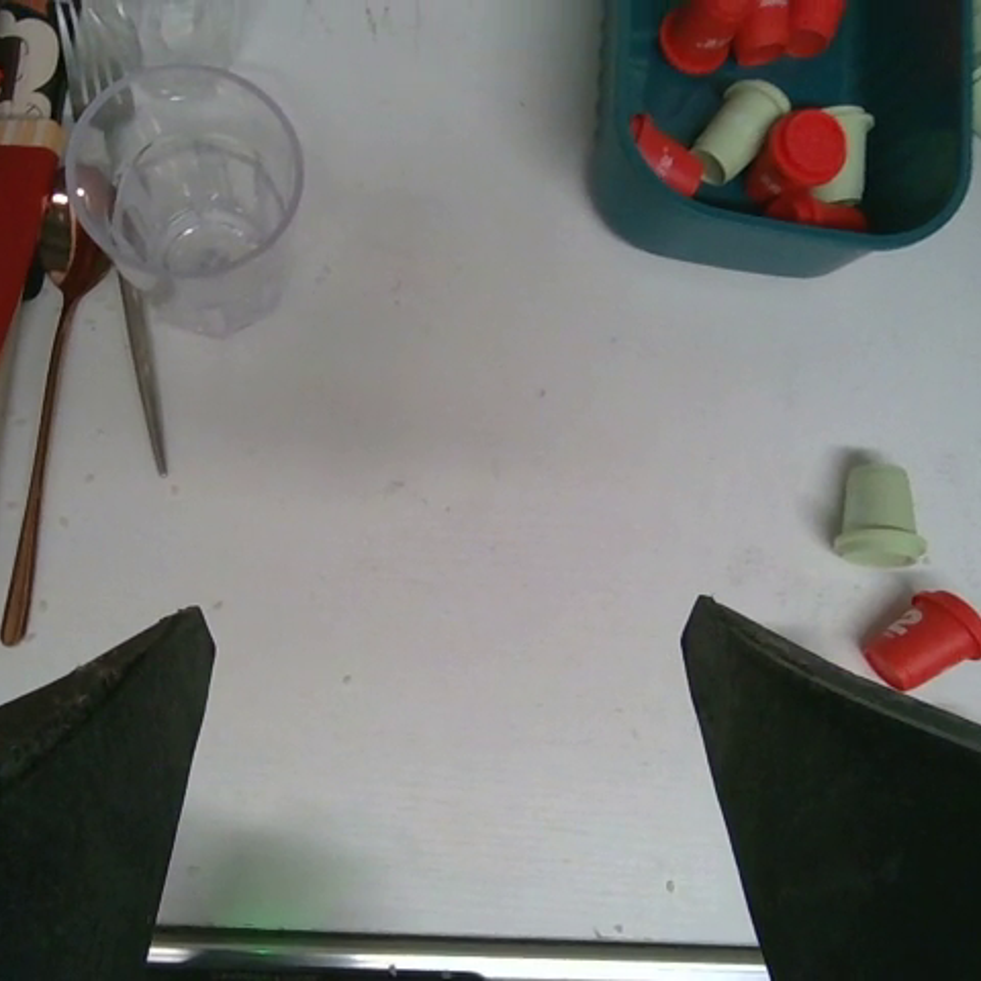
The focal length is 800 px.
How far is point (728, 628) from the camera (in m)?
0.120
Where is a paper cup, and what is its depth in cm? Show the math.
Pixel: (757, 103)
Edges: (715, 116), (760, 148)
Size in the image = sqrt((760 - 715)^2 + (148 - 116)^2) = 55 px
Actual size: about 2.6 cm
Depth = focal length * actual size / size in the image = 800 * 2.6 / 55 = 37.8 cm
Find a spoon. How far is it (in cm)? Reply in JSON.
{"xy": [72, 260], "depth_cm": 36.0}
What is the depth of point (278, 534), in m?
0.360
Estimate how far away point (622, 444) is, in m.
0.381
